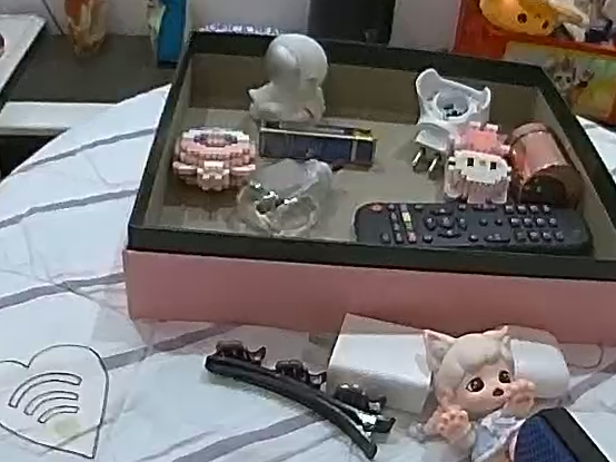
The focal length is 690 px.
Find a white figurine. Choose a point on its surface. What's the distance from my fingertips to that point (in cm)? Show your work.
Where the fingertips would meet: at (224, 395), depth ~ 13.1 cm
White figurine: at (290, 77), depth ~ 46.9 cm
Forward = object depth - fingertip depth = 46.9 - 13.1 = 33.8 cm
Right of the fingertips ~ 4.6 cm
Down from the fingertips ~ -13.1 cm
Straight-line distance = sqrt(forward**2 + right**2 + down**2) = sqrt(33.8**2 + 4.6**2 + (-13.1)**2) = 36.5 cm
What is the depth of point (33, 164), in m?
0.47
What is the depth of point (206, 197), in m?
0.44
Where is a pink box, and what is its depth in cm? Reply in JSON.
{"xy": [388, 293], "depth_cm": 33.5}
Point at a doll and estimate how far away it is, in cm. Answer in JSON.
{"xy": [480, 403], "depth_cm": 28.7}
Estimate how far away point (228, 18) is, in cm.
134.9
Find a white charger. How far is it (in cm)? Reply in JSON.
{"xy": [370, 364], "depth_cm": 31.6}
